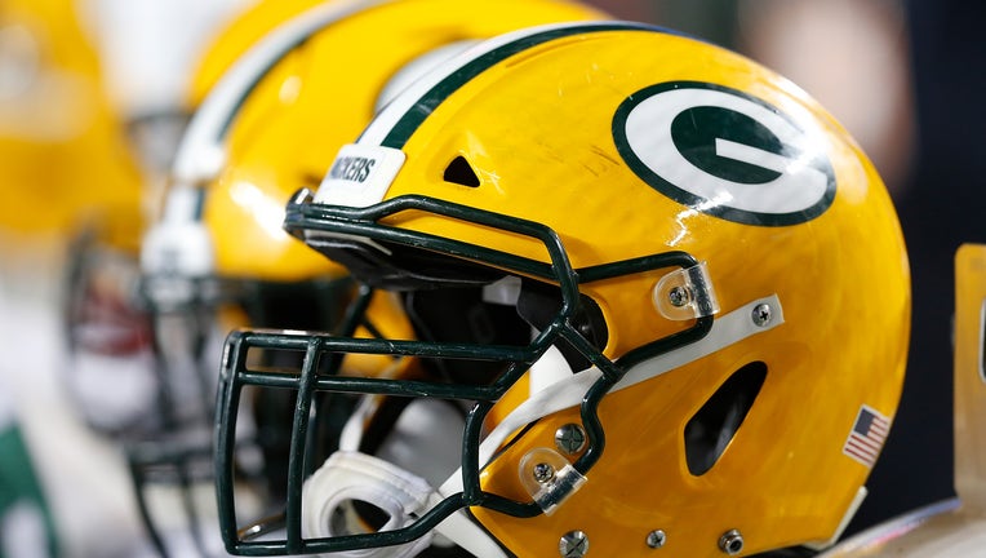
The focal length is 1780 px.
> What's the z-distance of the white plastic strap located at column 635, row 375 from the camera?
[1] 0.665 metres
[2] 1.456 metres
1
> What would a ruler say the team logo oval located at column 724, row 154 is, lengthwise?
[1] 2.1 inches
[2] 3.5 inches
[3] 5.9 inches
2
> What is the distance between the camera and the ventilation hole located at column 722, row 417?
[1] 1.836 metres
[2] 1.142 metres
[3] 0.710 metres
3
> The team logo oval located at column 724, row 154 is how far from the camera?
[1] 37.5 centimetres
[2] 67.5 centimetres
2
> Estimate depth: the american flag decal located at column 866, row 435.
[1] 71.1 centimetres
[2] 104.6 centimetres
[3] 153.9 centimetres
1
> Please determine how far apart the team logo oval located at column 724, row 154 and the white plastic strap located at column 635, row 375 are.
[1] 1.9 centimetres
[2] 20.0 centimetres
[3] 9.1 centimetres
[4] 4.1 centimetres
3
